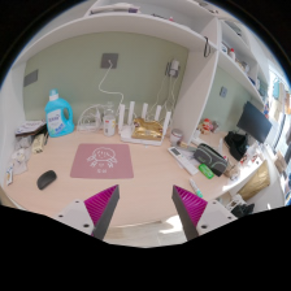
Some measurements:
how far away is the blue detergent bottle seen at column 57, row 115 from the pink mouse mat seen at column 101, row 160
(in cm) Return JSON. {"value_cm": 36}
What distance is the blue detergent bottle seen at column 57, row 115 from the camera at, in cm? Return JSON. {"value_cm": 45}
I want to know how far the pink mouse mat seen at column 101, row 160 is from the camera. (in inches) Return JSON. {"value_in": 18}
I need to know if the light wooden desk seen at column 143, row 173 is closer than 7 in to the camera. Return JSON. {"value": false}
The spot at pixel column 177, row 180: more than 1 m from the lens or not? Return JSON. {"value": false}
